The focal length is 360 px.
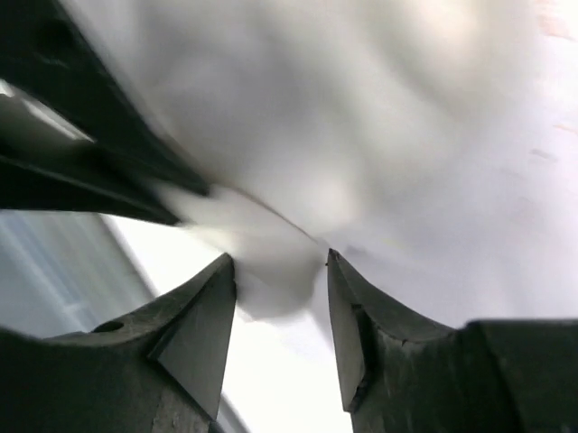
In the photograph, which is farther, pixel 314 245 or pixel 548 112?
pixel 314 245

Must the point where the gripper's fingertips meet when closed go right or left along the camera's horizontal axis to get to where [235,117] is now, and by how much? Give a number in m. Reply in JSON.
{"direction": "left", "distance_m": 0.020}

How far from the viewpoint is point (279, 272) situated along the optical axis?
0.558ft

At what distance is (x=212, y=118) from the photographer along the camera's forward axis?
149mm

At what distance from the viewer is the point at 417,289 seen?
0.490 feet

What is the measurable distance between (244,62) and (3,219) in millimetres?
223

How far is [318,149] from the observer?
0.14m

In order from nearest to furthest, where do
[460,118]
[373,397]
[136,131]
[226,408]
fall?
[373,397] → [136,131] → [460,118] → [226,408]

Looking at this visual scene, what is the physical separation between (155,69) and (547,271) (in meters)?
0.17

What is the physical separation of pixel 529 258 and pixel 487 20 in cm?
8.2

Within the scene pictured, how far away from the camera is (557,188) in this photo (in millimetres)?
114

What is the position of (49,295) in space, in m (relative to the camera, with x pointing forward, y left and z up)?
(0.267, 0.188, -0.061)

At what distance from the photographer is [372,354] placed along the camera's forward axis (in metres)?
0.07

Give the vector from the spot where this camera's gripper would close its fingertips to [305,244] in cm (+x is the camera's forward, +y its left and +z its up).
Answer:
(1.0, -0.9, 0.5)

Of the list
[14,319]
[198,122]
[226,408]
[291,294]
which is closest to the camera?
[198,122]

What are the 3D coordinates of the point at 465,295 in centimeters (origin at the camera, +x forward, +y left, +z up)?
(14.3, -6.8, -3.3)

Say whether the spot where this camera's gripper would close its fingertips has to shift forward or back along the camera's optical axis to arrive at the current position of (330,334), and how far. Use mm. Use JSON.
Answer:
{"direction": "forward", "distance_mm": 31}

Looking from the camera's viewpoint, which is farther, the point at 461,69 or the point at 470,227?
the point at 470,227

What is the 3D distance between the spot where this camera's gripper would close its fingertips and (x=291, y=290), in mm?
31

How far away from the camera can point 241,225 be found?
16.1cm

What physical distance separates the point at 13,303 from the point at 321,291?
28.8cm

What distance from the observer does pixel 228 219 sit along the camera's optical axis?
0.16m

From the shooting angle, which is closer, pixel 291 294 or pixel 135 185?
pixel 135 185

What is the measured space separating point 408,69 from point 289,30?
0.04 metres

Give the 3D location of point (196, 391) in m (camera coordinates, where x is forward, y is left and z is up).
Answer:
(0.088, 0.025, -0.044)

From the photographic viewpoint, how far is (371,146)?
130mm
